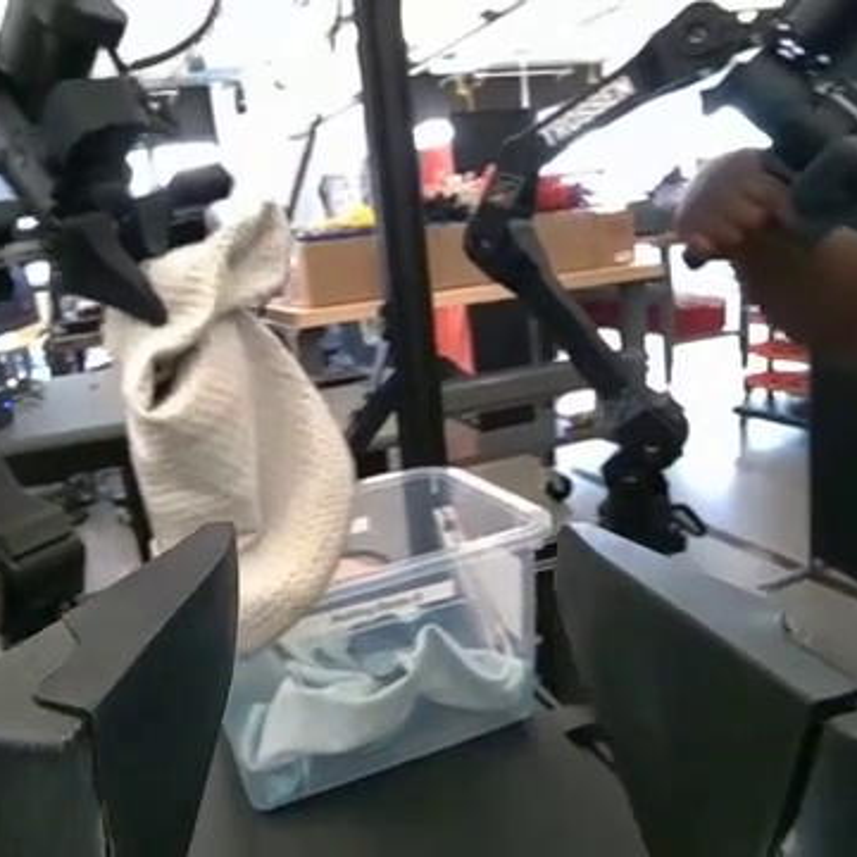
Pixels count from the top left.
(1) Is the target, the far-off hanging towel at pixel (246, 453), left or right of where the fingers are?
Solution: Left!
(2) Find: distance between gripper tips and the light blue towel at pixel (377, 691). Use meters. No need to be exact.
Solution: About 0.39 meters.
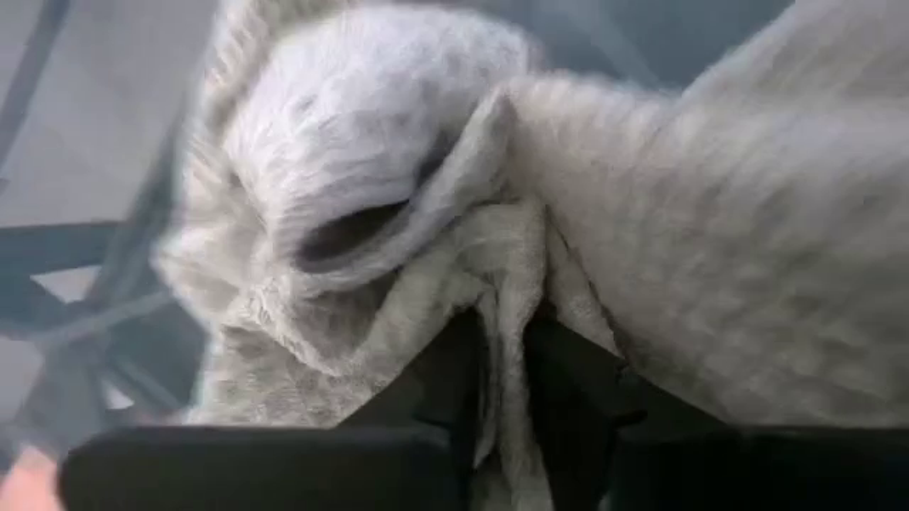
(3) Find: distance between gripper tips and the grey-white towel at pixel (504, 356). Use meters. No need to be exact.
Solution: About 0.02 meters.
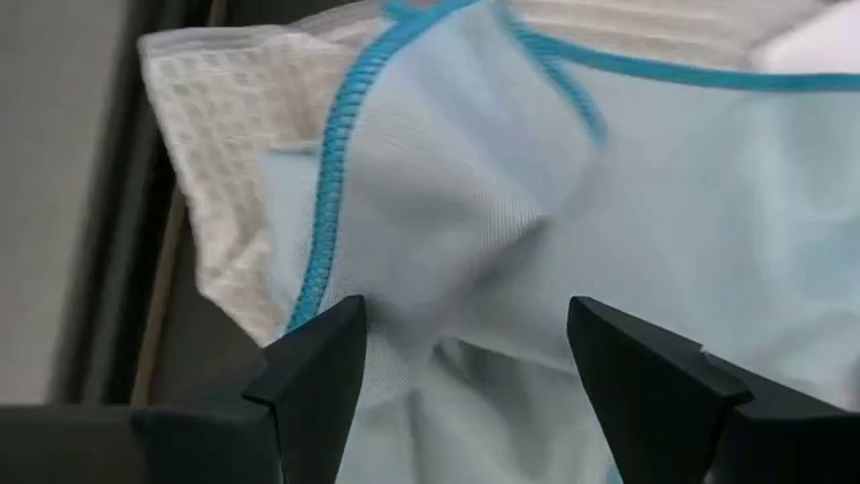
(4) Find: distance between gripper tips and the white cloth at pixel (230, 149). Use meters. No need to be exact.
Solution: About 0.11 meters.
